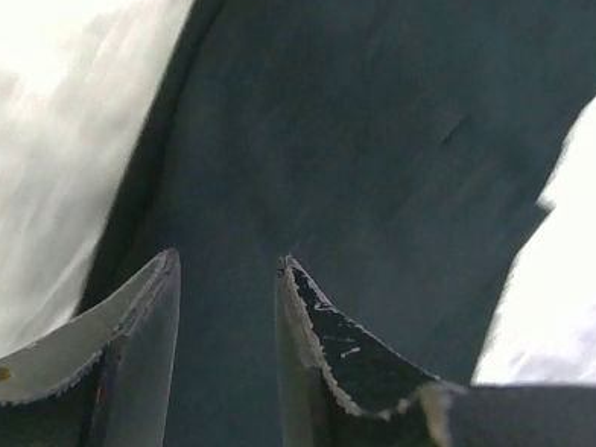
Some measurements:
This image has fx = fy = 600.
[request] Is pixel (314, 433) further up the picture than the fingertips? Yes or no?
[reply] No
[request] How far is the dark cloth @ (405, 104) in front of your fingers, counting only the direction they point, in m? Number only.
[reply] 0.141
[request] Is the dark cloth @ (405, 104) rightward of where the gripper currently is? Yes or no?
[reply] Yes
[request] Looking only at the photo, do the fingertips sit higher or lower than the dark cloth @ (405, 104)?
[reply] Lower
